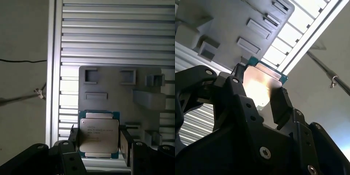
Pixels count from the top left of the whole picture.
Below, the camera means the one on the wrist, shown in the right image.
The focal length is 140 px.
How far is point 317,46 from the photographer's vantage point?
1238 millimetres

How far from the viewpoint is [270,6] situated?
31.2 cm

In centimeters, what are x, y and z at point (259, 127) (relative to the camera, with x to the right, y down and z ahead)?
(-0.1, 2.1, 7.4)

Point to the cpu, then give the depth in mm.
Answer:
(261, 81), 145 mm

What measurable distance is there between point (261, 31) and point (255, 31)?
0.02 m

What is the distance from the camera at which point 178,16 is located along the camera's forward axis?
0.31 meters

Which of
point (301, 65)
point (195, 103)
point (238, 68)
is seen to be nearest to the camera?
point (195, 103)

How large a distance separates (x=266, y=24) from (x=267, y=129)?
30.0 centimetres

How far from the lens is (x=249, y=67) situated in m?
0.14

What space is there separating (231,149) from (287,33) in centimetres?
33.7

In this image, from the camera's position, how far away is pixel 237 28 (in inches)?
13.08

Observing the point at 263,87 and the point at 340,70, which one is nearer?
the point at 263,87

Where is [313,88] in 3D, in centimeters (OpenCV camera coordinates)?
(51.6, 1.3, 147.8)

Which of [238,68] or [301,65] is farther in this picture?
[301,65]

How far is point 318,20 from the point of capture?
34.2 centimetres

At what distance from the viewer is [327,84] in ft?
4.80

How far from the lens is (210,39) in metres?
0.34

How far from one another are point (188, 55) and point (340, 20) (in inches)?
47.12

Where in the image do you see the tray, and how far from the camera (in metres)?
(223,26), 0.326 metres
